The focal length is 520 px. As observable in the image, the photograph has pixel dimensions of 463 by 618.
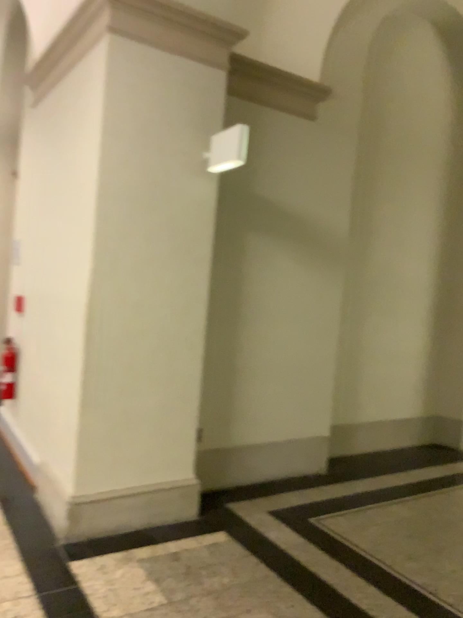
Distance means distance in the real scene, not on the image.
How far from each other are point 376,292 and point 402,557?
2.56 m

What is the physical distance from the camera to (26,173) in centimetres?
431

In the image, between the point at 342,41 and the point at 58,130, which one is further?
the point at 342,41

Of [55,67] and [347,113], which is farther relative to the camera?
[347,113]

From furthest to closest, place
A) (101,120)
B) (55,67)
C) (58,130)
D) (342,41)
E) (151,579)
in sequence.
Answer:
(342,41) > (55,67) > (58,130) > (101,120) > (151,579)

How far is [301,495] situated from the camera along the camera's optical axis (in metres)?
3.76

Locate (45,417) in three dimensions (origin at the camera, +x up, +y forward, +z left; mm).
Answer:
(-736, 3471, 1246)

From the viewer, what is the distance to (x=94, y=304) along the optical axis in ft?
9.44

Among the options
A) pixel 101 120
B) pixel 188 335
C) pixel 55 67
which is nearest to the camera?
pixel 101 120

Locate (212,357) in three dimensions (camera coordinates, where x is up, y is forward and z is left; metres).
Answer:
(-0.36, 3.71, 0.15)

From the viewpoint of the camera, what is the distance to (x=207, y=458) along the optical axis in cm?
377

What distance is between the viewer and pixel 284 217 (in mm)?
3949

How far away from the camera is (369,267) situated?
4875mm

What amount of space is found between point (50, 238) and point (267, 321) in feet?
5.46

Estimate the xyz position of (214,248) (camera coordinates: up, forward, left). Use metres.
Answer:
(0.41, 3.64, 0.13)

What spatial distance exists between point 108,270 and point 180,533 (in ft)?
5.19

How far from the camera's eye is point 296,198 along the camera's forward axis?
13.1 ft

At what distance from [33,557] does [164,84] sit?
8.72 feet

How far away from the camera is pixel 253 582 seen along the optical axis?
262cm

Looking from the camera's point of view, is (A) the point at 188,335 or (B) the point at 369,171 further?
(B) the point at 369,171

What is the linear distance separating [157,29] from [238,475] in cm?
303

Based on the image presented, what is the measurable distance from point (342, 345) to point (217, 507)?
1.96 meters

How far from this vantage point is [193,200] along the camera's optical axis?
10.4ft
